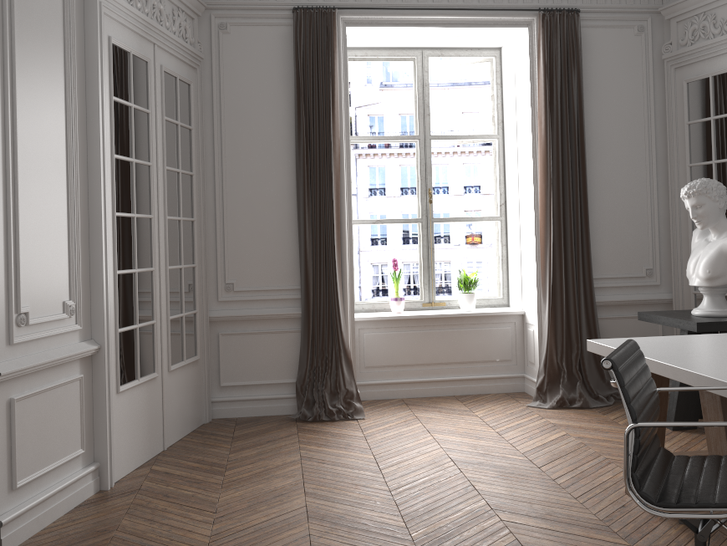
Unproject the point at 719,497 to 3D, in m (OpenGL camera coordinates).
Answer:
(1.03, -0.65, -2.18)

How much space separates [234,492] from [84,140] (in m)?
2.06

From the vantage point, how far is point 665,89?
5936 millimetres

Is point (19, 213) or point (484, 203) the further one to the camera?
point (484, 203)

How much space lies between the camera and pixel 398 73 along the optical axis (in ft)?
30.6

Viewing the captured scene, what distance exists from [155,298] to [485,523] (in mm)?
2459

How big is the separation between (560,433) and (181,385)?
101 inches

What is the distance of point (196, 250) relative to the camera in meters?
5.37

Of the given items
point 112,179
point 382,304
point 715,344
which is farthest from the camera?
point 382,304

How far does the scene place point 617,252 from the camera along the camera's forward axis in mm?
6039

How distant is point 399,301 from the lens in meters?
6.29

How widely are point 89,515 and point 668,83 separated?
17.0 feet

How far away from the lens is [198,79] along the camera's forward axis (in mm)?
5441

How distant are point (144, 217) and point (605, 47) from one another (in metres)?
3.93

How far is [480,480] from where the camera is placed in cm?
406

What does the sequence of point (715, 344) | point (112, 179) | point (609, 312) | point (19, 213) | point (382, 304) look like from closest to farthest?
point (19, 213) → point (715, 344) → point (112, 179) → point (609, 312) → point (382, 304)

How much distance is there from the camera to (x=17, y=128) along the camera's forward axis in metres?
3.39

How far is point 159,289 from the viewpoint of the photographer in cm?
478

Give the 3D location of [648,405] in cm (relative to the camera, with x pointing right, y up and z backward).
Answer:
(94, -43, -247)

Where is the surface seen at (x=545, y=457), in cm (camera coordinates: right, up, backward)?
(107, -109, -443)

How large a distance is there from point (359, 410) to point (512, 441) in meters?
1.24

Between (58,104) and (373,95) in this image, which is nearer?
(58,104)

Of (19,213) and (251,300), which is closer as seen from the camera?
(19,213)
